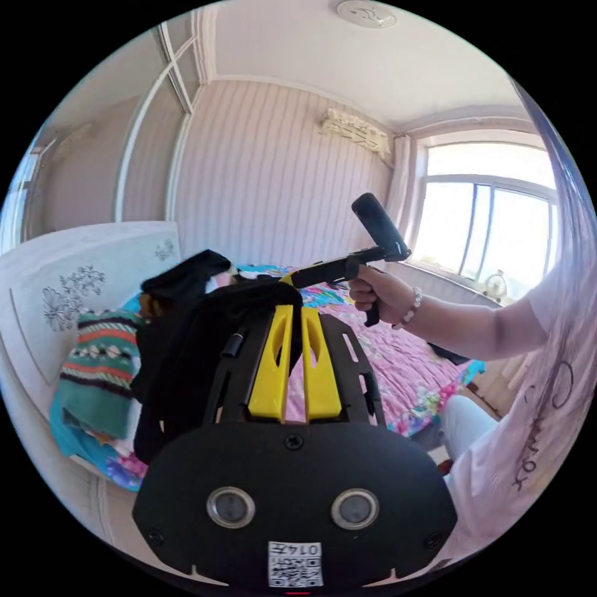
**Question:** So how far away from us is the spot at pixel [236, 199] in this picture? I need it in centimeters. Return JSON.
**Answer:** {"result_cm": 169.7}

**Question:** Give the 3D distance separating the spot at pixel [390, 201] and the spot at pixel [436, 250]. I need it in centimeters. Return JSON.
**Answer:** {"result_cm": 98.4}

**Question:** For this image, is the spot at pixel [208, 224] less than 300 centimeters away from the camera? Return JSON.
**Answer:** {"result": true}

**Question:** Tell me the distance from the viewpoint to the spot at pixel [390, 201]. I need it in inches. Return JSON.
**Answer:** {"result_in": 84.2}

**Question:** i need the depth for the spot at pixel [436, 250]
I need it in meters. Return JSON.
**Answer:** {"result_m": 1.880}

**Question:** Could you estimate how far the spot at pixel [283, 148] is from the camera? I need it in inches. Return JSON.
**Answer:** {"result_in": 61.8}

